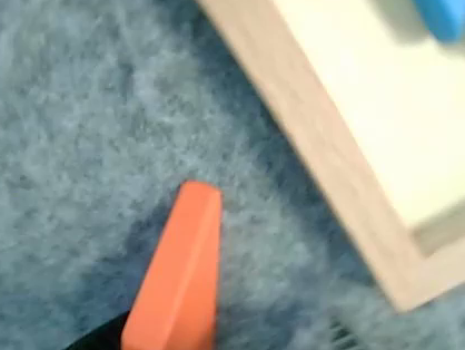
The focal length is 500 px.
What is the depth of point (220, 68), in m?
0.09
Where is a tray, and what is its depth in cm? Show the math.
Position in the image: (307, 145)
Edge pixels: (297, 150), (456, 48)
Apparent span = sqrt((456 - 297)**2 + (150 - 48)**2) = 189 px
Physical span ~ 3.2 cm
Depth = focal length * physical span / apparent span = 500 * 3.2 / 189 = 8.5 cm
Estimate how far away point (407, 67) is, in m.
0.09
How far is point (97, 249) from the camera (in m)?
0.11
